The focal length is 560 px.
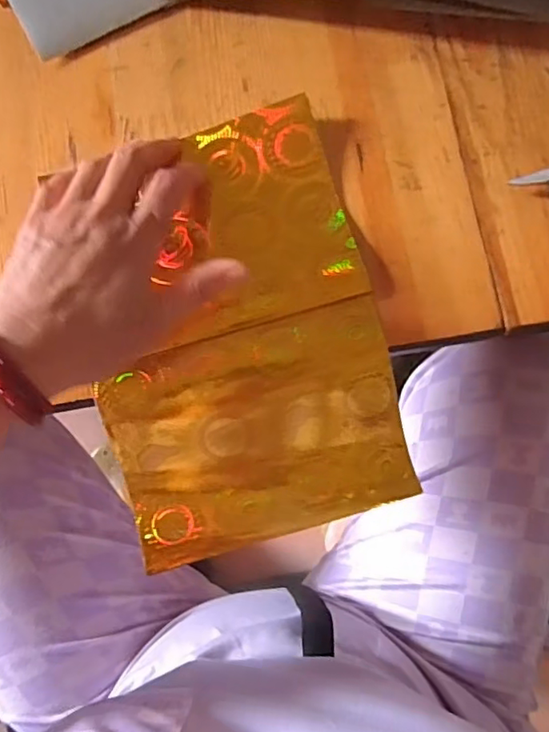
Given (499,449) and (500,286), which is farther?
(499,449)

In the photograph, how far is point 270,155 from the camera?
362 millimetres

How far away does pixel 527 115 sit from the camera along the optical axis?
0.376 meters

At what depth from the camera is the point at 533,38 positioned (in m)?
0.391

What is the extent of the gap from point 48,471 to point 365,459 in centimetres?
26.4

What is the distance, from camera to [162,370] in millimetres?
342

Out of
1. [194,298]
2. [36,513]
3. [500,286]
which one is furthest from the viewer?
[36,513]

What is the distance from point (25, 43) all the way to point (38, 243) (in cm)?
17.8

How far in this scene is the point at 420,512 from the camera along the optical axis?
1.544ft

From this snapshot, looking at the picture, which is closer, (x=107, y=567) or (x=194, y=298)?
(x=194, y=298)

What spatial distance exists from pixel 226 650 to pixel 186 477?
0.474ft

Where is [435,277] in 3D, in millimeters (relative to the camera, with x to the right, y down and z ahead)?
(99, -54, 354)

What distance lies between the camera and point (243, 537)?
345mm

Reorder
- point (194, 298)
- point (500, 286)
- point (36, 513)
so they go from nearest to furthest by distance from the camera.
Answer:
point (194, 298)
point (500, 286)
point (36, 513)

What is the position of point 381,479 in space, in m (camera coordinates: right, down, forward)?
(0.068, 0.073, 0.360)

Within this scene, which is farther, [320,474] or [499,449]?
[499,449]

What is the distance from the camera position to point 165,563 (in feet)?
1.075

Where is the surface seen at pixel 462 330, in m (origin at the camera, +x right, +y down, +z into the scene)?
(0.114, -0.021, 0.347)

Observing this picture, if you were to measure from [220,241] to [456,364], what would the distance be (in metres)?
0.232

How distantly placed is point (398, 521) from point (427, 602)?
0.068 metres

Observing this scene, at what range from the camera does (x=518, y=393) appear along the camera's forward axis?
0.442m

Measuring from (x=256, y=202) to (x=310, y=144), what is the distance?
5.0 centimetres

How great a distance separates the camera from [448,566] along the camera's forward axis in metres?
0.454
